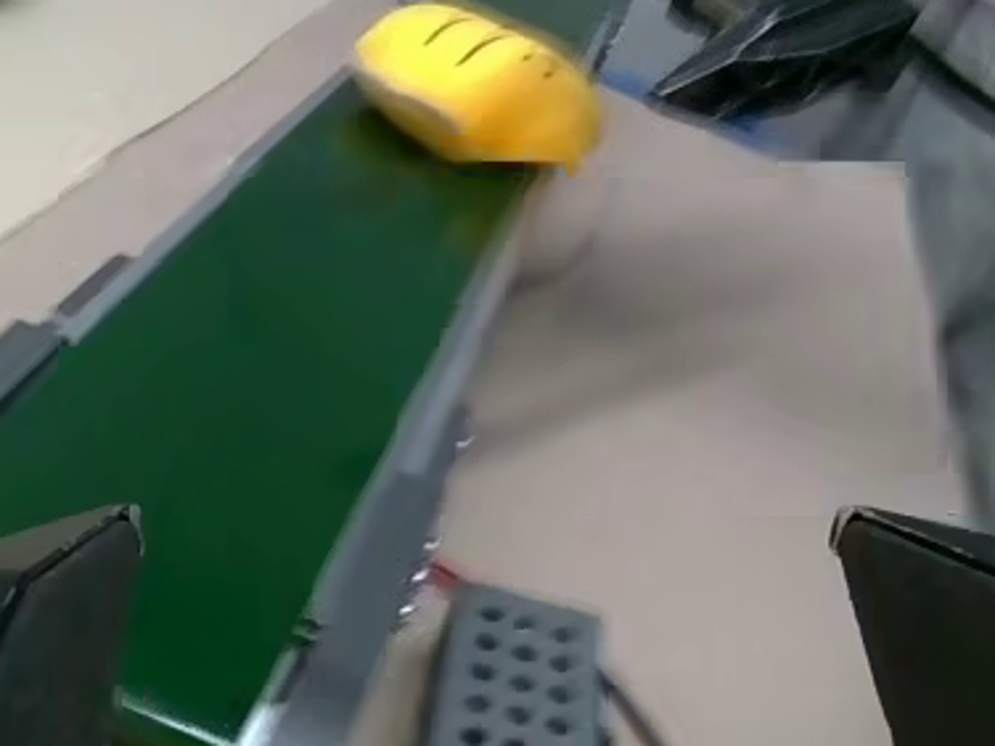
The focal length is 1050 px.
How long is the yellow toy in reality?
8.4 centimeters.

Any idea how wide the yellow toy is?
4.7 centimeters.

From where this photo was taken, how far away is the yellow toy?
31.9 centimeters.

